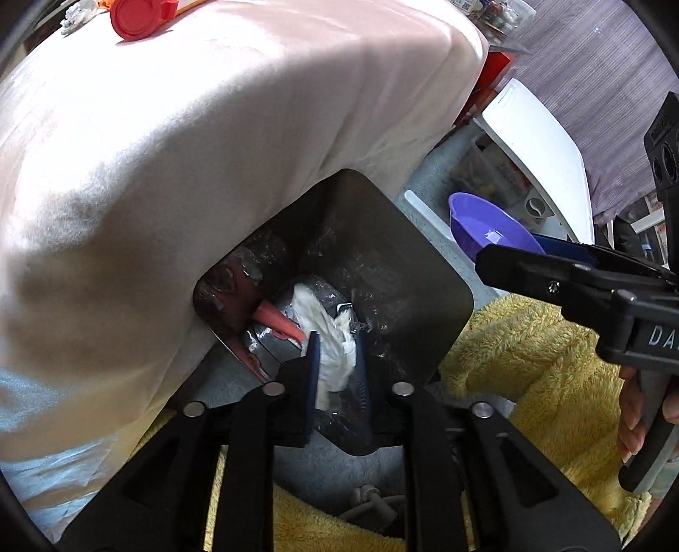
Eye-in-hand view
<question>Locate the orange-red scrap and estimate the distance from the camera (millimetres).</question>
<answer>[276, 319], 360 mm</answer>
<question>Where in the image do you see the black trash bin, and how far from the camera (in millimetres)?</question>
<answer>[424, 263], 258 mm</answer>
